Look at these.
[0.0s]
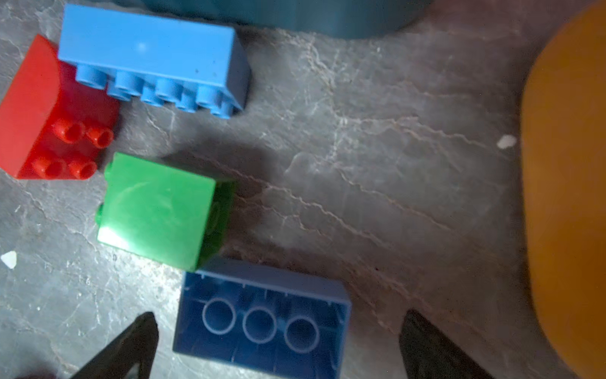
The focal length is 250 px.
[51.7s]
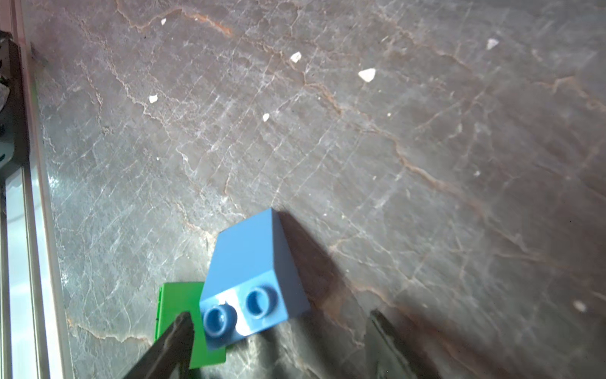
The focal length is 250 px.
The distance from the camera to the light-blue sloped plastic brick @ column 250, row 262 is 9.9 cm.
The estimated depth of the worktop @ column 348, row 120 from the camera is 14.4 cm.
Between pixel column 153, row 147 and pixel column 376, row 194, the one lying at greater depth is pixel column 153, row 147.
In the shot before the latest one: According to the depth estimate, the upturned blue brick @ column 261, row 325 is 10.1 cm from the camera.
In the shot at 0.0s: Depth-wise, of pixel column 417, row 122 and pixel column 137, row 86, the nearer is pixel column 137, row 86.
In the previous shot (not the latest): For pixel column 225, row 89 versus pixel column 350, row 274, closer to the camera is pixel column 225, row 89.
